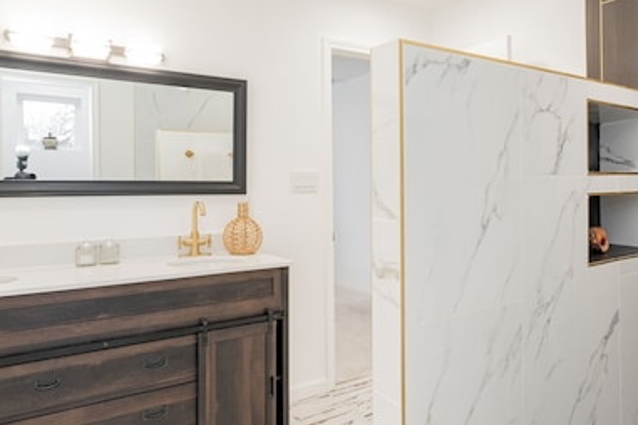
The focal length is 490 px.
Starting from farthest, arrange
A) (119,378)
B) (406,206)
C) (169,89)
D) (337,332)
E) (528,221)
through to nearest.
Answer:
1. (337,332)
2. (169,89)
3. (119,378)
4. (528,221)
5. (406,206)

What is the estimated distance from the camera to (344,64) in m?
5.42

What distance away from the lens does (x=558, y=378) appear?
75.2 inches

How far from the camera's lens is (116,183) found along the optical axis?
256 cm

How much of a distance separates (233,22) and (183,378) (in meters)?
1.97

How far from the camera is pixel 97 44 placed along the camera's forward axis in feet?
8.18

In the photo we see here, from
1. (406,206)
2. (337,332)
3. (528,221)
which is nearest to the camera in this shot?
(406,206)

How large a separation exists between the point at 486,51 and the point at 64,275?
2.87 metres

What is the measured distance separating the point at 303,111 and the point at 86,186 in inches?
52.5

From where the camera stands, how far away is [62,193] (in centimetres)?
244

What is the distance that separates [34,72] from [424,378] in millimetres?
2202

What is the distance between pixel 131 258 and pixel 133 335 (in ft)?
1.96

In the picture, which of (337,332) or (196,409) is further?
(337,332)

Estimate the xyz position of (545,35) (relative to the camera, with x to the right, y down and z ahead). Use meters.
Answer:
(1.44, -1.12, 2.93)

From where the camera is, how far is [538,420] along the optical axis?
1.85 meters

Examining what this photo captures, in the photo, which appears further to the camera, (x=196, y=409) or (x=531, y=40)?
(x=531, y=40)

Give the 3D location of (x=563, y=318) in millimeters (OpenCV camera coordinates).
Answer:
(984, 422, 1922)

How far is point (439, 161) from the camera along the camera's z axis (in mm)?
1562

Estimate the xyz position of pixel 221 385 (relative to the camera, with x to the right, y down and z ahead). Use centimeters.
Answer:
(-43, 78, 234)

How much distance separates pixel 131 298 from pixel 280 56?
1719mm

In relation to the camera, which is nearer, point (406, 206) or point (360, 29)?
point (406, 206)

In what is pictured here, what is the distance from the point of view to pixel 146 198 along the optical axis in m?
2.67

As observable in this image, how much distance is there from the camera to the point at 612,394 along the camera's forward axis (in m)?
2.11
